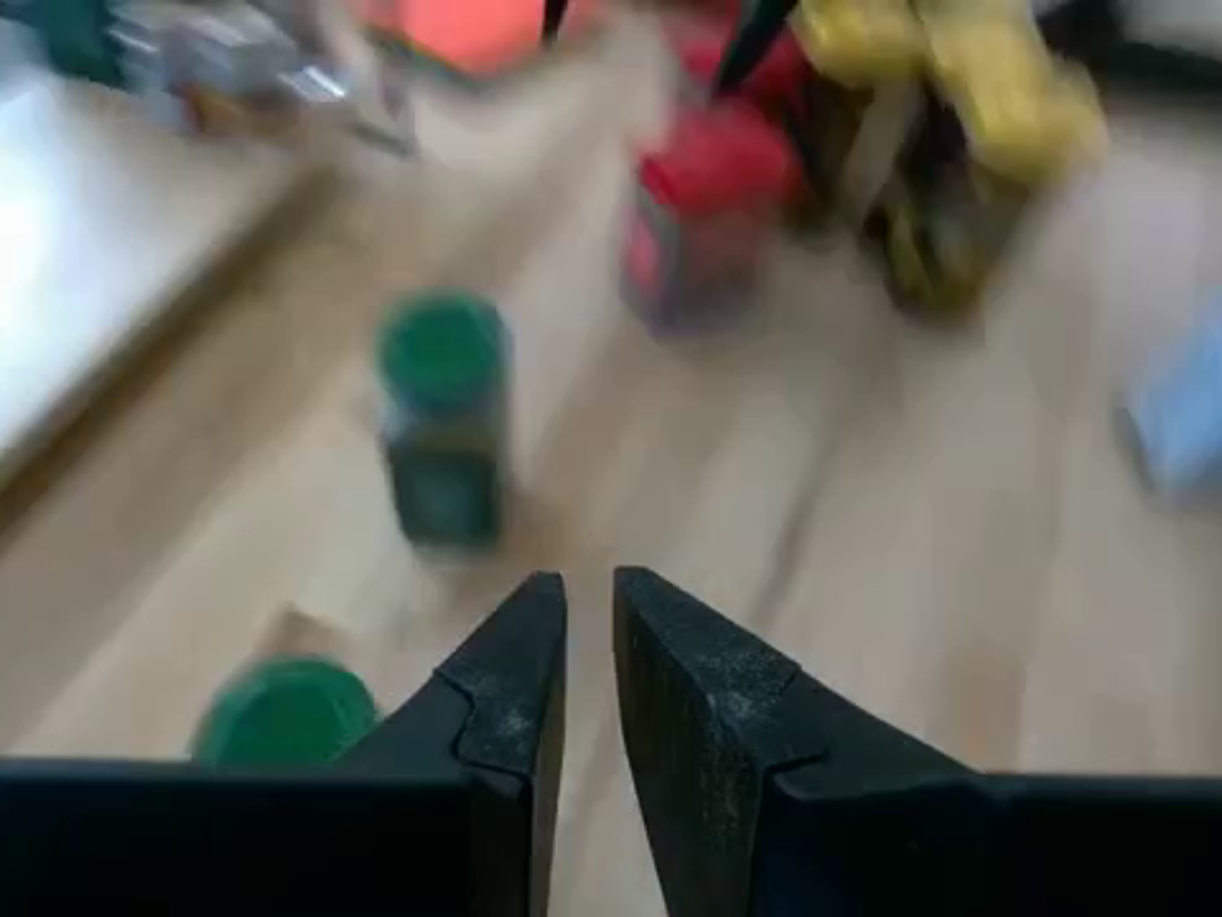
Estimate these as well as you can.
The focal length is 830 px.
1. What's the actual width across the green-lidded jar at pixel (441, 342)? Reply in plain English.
About 4.2 cm.
